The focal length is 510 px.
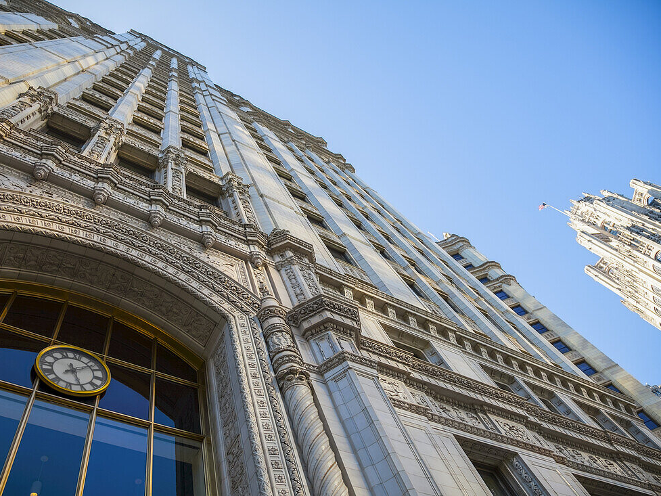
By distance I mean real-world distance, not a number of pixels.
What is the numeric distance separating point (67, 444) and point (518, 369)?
18.5 m

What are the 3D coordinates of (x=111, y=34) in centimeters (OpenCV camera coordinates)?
(-2712, -2644, 6215)

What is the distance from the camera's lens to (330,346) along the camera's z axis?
39.6 feet

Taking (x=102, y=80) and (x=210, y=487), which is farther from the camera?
(x=102, y=80)

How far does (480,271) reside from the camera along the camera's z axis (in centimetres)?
5671

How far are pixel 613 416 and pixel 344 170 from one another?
41.3 metres

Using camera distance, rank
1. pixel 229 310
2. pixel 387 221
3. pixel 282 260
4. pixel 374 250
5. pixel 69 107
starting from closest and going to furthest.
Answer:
pixel 229 310
pixel 282 260
pixel 69 107
pixel 374 250
pixel 387 221

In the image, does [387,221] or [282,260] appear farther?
[387,221]

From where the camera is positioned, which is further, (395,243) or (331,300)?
(395,243)

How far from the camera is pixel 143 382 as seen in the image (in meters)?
11.2

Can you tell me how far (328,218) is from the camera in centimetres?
2938

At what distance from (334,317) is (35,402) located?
259 inches

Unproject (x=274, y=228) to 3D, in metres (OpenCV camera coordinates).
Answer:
(-2.13, -0.74, 19.21)

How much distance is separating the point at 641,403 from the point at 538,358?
395 inches

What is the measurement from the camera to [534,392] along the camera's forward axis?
69.2ft

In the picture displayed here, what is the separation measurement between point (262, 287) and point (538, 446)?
29.6 ft

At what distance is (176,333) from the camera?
42.2 ft

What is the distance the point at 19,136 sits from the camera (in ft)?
43.0

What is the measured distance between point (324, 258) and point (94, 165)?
9.10m

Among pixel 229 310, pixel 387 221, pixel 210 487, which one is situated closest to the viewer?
pixel 210 487

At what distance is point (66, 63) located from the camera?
2714 cm

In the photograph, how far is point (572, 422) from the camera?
18171 millimetres

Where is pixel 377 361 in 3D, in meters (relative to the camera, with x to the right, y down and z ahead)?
(1.17, 2.82, 12.68)
